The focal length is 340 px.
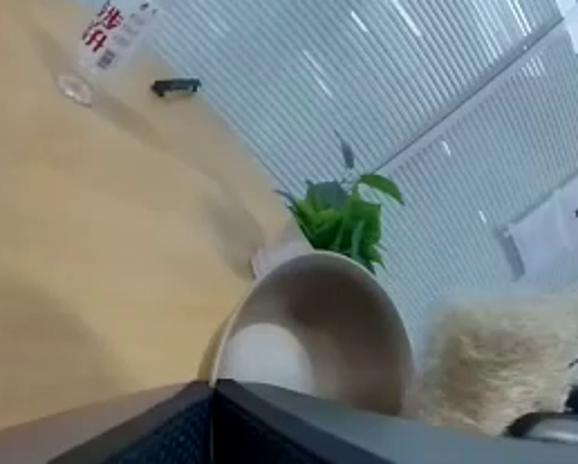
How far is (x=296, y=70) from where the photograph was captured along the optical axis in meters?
0.881

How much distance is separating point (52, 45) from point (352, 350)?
535 mm

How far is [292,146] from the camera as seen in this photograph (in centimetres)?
98.3

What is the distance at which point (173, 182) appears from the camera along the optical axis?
440 millimetres

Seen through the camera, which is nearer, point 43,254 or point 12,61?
point 43,254

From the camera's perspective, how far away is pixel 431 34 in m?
0.866

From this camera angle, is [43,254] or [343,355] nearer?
[343,355]

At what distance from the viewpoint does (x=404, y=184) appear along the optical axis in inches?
42.66

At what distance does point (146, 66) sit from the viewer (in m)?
0.645

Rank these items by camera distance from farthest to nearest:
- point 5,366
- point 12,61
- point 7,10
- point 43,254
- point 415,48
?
point 415,48 → point 7,10 → point 12,61 → point 43,254 → point 5,366

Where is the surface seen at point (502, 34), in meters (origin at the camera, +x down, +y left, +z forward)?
(-0.562, -0.662, 0.878)

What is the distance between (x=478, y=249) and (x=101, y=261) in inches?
51.06

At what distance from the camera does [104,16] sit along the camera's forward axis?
300 millimetres

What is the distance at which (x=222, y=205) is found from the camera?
53.0 centimetres

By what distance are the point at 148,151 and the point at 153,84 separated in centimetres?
23.6

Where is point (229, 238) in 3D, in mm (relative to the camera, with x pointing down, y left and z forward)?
(10, 84, 481)

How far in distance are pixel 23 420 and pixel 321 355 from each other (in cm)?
16.9

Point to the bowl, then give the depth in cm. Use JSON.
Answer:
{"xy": [348, 319], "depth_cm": 15.9}
